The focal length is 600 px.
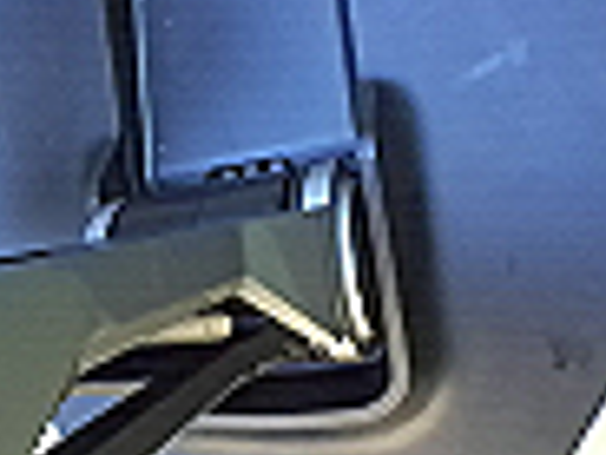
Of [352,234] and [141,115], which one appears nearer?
[352,234]

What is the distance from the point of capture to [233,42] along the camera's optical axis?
48.0cm

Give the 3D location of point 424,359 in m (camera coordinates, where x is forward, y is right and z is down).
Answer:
(0.405, 0.080, 0.088)

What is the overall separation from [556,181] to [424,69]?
10.9 centimetres

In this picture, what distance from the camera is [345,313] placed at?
35.5 centimetres

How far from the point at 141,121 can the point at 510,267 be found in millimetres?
317

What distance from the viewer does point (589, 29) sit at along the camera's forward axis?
1.246 feet

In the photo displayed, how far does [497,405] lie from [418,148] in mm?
176

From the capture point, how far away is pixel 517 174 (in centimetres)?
39.3

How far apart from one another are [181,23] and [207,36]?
2.7 cm

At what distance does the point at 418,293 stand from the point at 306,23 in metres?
0.219

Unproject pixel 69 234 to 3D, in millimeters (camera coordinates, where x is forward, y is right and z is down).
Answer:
(513, -208, 6)

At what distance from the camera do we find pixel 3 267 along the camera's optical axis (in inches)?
5.35

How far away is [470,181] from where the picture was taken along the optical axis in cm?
39.7

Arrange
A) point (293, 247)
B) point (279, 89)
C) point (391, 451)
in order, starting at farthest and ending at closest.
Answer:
point (279, 89)
point (391, 451)
point (293, 247)

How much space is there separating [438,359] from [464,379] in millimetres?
21

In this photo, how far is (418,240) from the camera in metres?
0.403

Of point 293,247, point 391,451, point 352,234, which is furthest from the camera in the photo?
point 391,451

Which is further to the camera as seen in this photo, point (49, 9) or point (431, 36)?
point (49, 9)

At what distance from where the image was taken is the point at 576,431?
39.1 cm

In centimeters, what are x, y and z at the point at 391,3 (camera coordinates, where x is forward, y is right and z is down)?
(40.6, 5.8, -15.0)

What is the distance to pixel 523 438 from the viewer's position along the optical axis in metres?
0.399

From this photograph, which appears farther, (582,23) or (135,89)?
(135,89)
